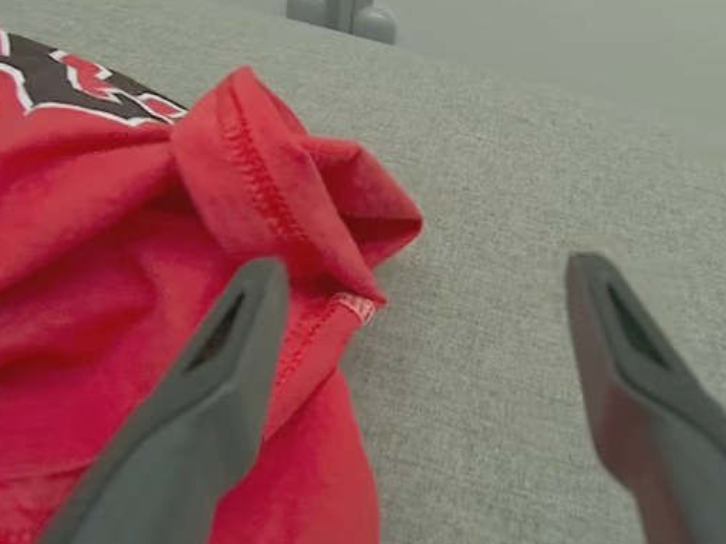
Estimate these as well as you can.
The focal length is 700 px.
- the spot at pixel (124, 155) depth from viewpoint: 167 millimetres
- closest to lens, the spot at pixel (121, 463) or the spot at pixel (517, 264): The spot at pixel (121, 463)
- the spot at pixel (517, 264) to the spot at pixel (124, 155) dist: 138 millimetres
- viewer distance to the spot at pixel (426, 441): 195 millimetres
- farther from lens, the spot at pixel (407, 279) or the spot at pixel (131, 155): The spot at pixel (407, 279)
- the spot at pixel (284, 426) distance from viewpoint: 165 millimetres
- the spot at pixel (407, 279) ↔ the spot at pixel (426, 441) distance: 58 millimetres
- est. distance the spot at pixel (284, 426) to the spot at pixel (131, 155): 73 millimetres
